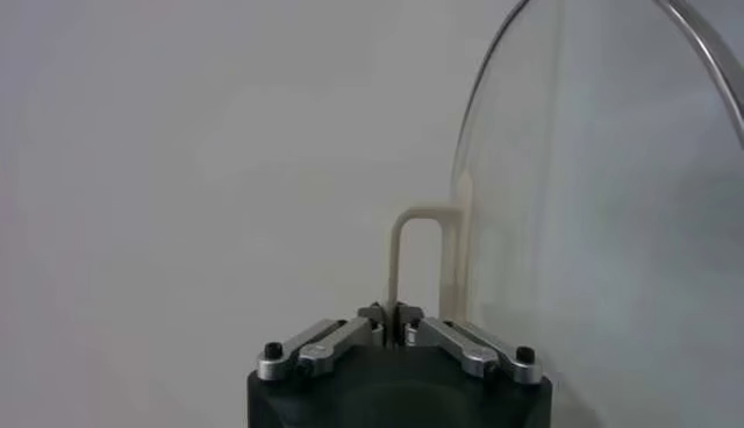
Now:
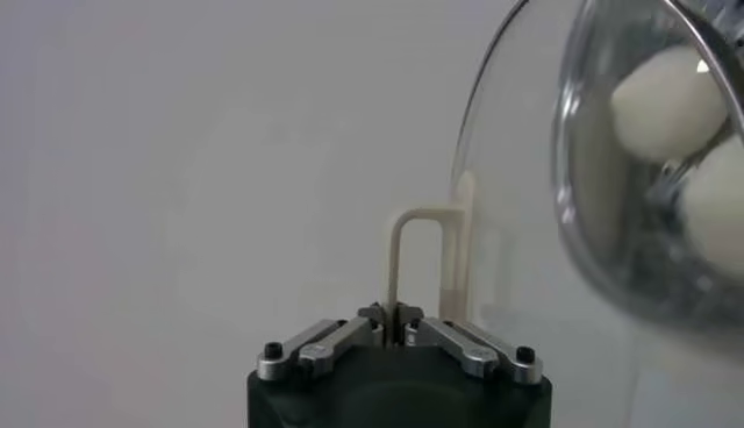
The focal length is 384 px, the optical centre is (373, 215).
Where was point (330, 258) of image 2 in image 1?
[264, 41]
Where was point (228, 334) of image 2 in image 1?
[177, 133]
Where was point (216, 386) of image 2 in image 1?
[175, 189]
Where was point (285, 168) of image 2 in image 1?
out of view
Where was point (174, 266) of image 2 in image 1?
[114, 67]
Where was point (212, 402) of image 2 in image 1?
[173, 206]
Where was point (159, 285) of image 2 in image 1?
[103, 88]
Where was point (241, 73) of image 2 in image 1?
out of view
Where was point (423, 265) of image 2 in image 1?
[356, 35]
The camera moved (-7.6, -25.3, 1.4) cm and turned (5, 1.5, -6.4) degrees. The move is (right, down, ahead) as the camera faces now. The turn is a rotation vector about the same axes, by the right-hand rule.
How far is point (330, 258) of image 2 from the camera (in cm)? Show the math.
In image 1: (264, 41)
Lens distortion: small
Corrected for the turn = (264, 41) rotated by (-5, -1.5, 6.4) degrees = (275, 68)
Shift in y = 68 − 258 = -190 px
Pixels from centre = 68 − 215 = -147 px
Depth = (focal length × move down − pixels from centre × move ahead) ÷ shift = (384 × (-25.3) − (-147) × 1.4) ÷ (-190) = (-9715.2 − (-205.8)) ÷ (-190) = -9509.4 ÷ (-190) = 50.0 cm
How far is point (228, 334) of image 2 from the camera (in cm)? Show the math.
In image 1: (177, 133)
Lens distortion: small
Corrected for the turn = (177, 133) rotated by (-5, -1.5, 6.4) degrees = (176, 145)
Shift in y = 145 − 334 = -189 px
Pixels from centre = 145 − 215 = -70 px
Depth = (focal length × move down − pixels from centre × move ahead) ÷ shift = (384 × (-25.3) − (-70) × 1.4) ÷ (-189) = (-9715.2 − (-98)) ÷ (-189) = -9617.2 ÷ (-189) = 50.9 cm
